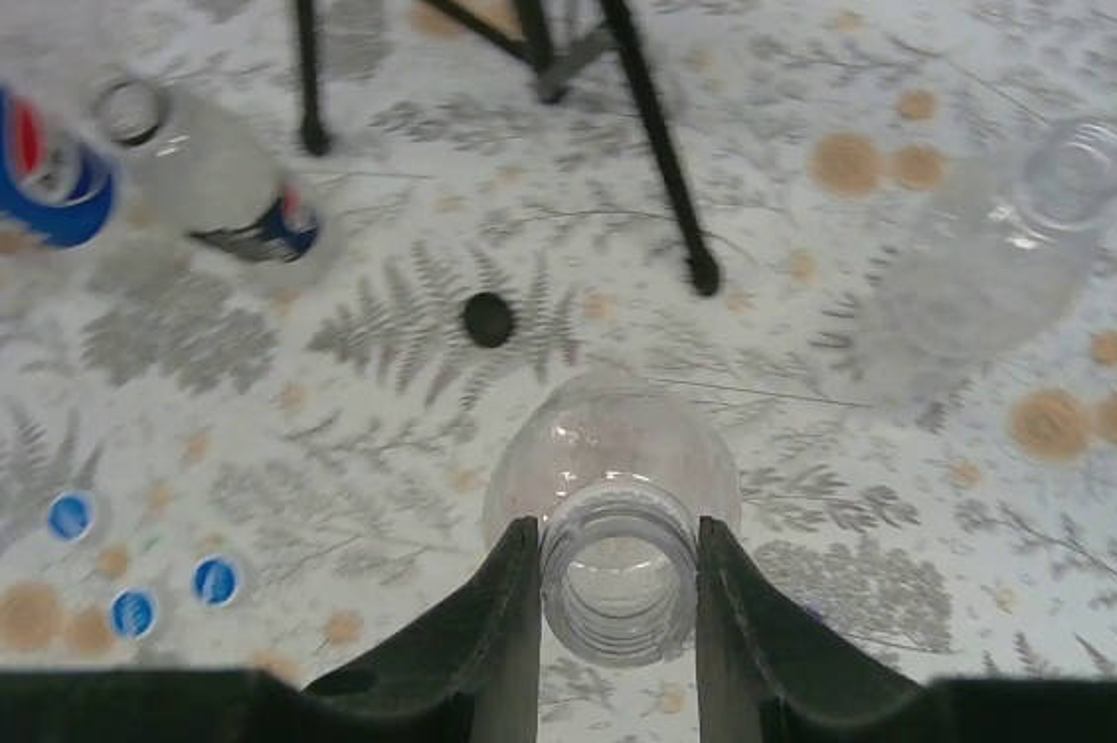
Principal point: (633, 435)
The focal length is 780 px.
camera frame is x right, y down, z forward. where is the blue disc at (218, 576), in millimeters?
(-228, 77, 424)

